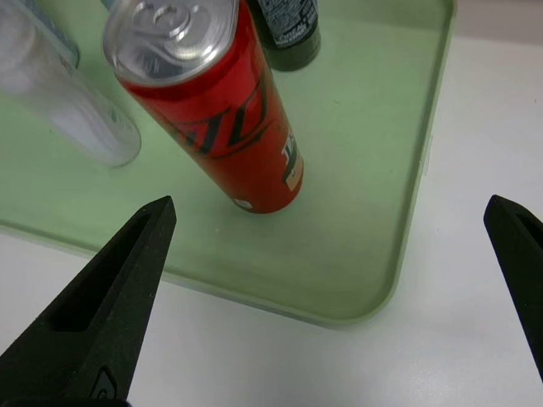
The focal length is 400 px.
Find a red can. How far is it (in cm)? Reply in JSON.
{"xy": [181, 44], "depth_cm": 14.5}
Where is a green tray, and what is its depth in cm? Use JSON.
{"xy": [303, 261], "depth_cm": 26.5}
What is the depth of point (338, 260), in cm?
26.2
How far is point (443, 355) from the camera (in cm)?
23.8
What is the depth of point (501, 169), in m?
0.265
